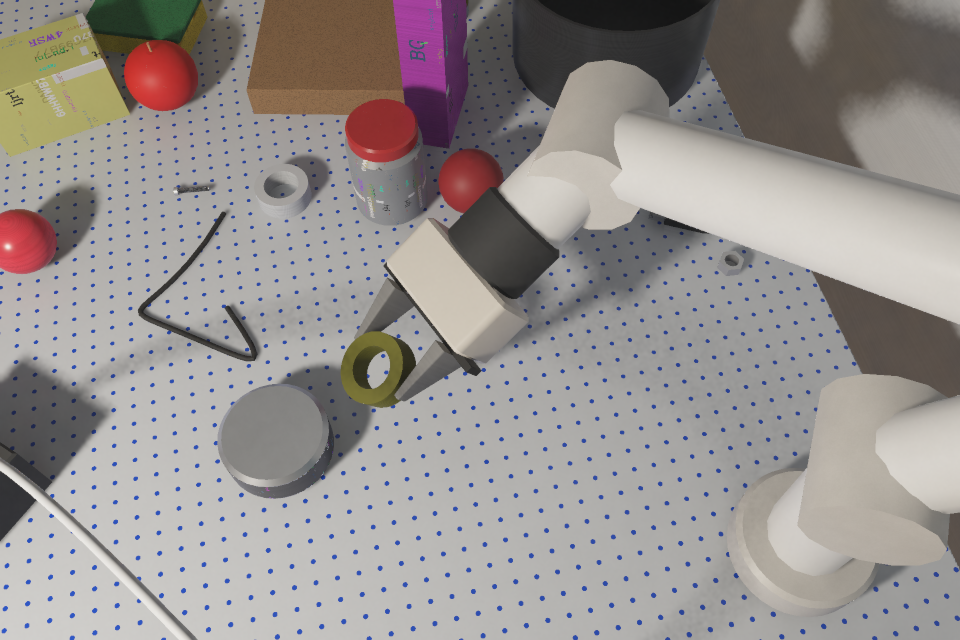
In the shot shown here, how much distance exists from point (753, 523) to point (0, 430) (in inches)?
23.27

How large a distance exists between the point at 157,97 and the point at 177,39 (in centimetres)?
8.7

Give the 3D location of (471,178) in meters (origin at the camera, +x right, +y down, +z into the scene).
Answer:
(-0.007, -0.123, 0.769)

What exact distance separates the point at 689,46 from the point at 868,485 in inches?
18.96

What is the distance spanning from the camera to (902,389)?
0.503 metres

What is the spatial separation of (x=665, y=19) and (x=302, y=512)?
63.3 cm

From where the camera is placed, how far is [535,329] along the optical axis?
2.477ft

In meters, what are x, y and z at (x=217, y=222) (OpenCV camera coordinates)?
(-0.241, -0.089, 0.809)

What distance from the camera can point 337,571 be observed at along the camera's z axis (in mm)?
652

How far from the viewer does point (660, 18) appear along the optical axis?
3.087 feet

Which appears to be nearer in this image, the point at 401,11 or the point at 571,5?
the point at 401,11

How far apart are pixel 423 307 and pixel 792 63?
2.286ft

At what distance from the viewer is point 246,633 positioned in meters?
0.631

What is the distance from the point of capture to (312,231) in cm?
80.9

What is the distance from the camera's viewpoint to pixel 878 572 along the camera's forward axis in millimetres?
649

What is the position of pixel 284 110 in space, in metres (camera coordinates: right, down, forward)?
(-0.194, -0.208, 0.876)

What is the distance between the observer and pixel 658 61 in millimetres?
809

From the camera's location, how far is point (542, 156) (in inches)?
22.45

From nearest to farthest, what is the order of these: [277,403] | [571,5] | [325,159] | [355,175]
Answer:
[277,403] → [355,175] → [325,159] → [571,5]

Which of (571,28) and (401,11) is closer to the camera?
(401,11)

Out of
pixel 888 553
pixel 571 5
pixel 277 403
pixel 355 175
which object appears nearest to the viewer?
pixel 888 553

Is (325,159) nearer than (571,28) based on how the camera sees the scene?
No

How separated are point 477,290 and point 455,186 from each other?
204 mm
